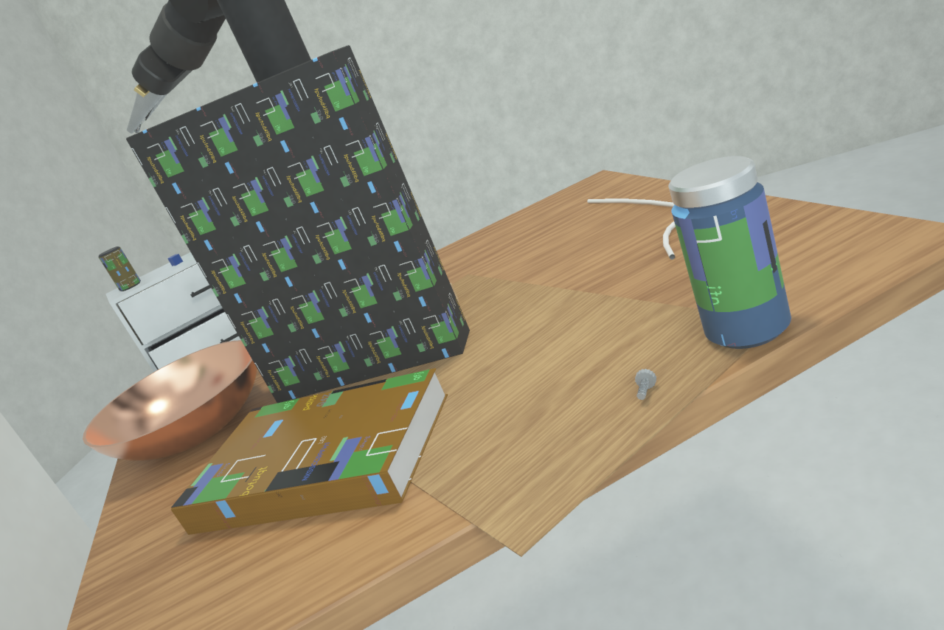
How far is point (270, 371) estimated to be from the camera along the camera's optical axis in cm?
69.1

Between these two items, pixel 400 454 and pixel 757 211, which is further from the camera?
pixel 400 454

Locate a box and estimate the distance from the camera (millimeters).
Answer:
[307, 229], 616 millimeters

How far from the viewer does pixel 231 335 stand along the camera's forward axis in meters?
2.127

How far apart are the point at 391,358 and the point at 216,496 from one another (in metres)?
0.205

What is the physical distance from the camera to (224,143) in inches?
23.25

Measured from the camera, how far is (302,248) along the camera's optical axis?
0.625 m

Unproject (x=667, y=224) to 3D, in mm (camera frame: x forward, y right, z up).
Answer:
(753, 211, 98)

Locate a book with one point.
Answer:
[316, 456]

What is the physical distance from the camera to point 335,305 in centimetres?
64.7

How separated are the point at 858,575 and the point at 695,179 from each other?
1.149m

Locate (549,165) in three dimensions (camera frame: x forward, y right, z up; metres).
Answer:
(3.401, 0.381, 0.730)

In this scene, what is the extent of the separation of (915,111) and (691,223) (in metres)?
3.168

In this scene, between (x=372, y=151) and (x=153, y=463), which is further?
(x=153, y=463)

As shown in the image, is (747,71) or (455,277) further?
(747,71)

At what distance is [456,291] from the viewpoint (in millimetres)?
806

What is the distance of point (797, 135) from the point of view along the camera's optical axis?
311.0 centimetres

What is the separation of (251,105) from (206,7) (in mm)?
227

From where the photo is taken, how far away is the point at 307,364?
681 mm
